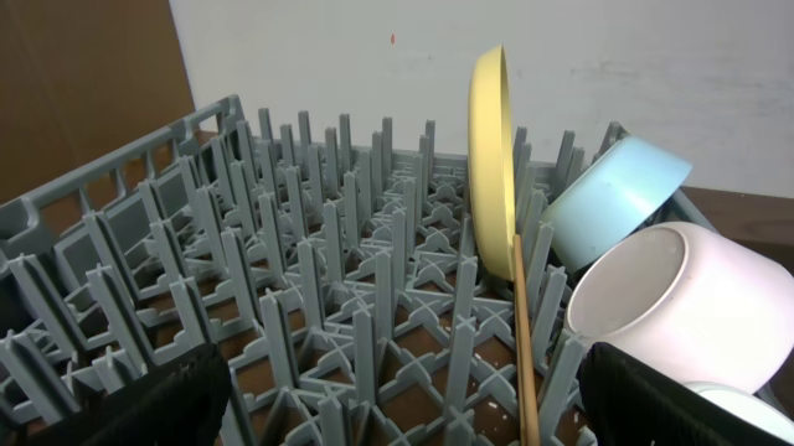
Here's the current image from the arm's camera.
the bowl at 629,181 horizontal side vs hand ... right
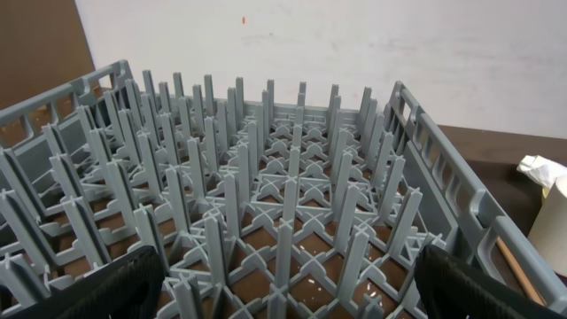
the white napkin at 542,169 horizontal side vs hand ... right
